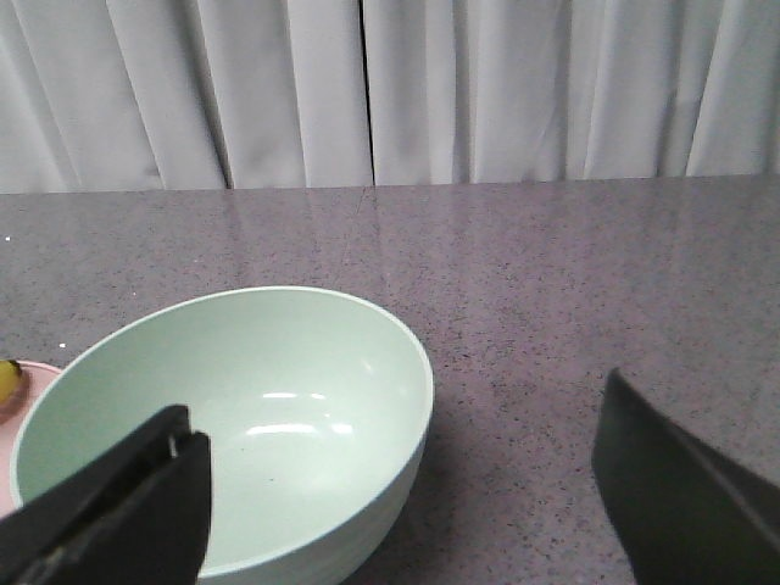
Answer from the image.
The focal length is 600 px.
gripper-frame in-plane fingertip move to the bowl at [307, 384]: left by 57mm / down by 134mm
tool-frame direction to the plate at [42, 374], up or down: down
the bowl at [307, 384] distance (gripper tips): 288mm
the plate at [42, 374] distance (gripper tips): 410mm
